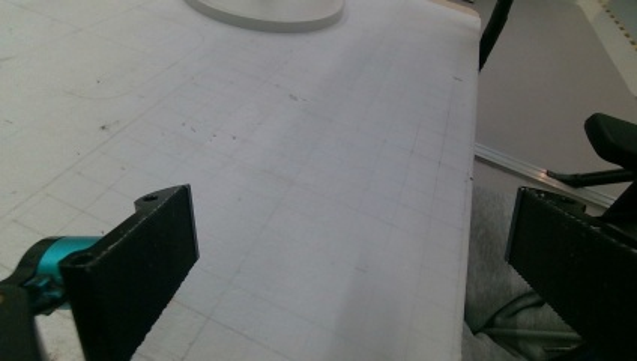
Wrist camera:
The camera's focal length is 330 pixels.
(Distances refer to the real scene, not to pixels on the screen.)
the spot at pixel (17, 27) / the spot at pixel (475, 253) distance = 49.0 centimetres
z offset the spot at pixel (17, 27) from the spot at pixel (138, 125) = 5.6 centimetres
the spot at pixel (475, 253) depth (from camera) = 34.7 centimetres
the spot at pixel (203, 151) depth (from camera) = 22.9 centimetres
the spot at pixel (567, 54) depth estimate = 220.8 centimetres
